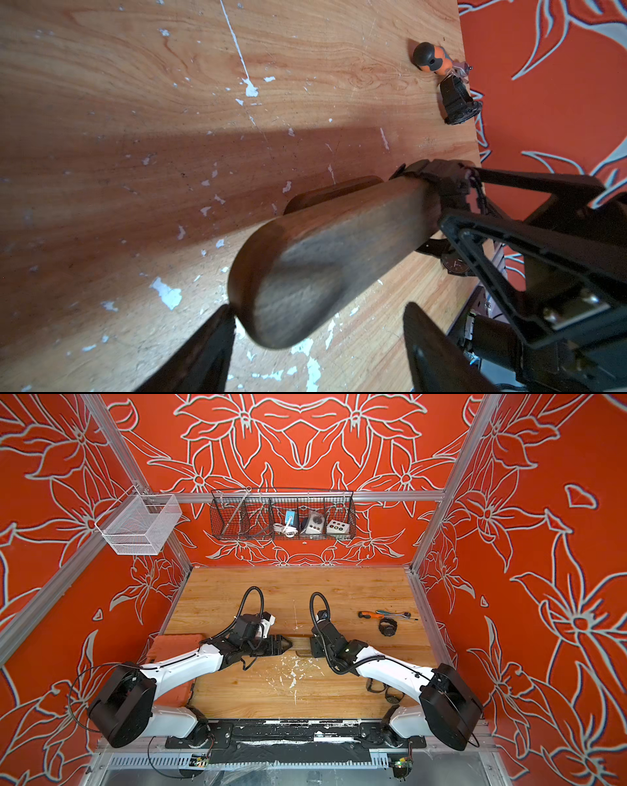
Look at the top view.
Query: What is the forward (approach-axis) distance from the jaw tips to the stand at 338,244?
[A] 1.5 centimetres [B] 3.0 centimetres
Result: [A] 1.5 centimetres
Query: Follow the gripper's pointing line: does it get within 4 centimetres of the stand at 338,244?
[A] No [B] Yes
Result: [B] Yes
